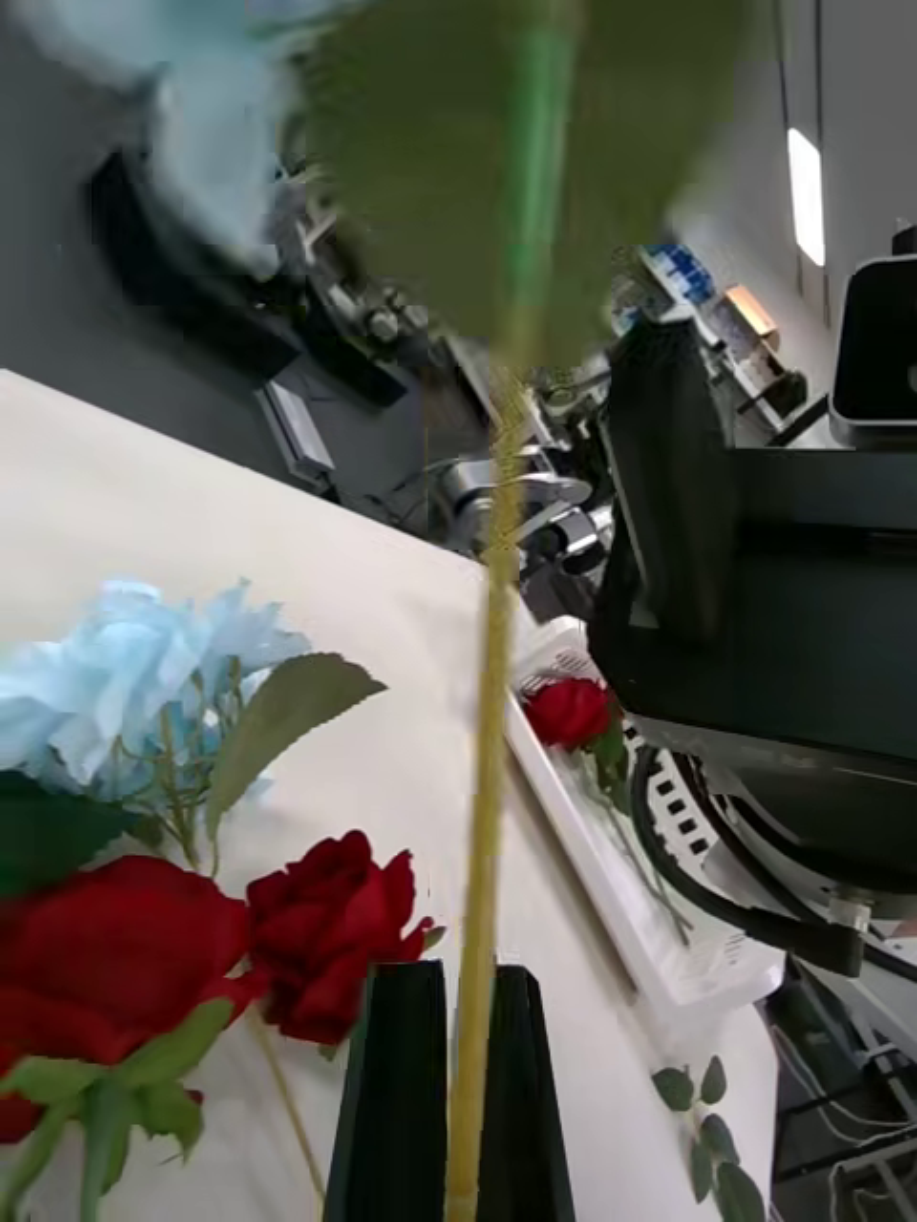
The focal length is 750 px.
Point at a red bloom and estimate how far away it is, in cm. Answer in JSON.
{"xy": [316, 936], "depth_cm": 30.8}
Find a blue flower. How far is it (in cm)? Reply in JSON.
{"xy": [104, 701], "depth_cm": 25.1}
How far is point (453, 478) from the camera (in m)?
2.26
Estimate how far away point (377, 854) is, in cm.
46.4
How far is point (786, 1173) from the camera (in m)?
2.83
